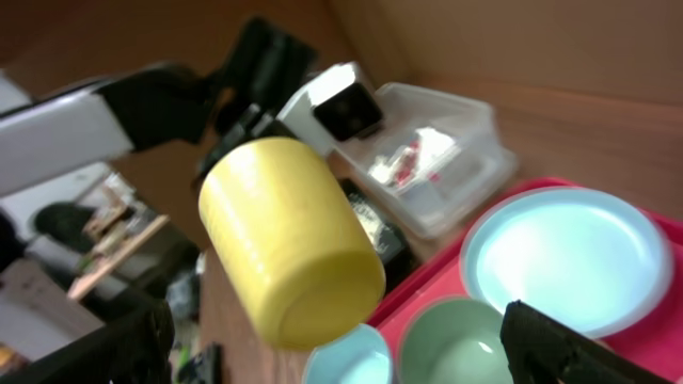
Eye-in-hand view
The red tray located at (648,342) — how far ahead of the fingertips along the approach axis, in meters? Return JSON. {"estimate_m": 0.135}
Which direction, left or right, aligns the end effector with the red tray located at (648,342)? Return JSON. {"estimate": "right"}
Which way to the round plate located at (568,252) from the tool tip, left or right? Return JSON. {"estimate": "right"}
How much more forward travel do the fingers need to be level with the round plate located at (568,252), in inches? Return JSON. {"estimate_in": 9.3}
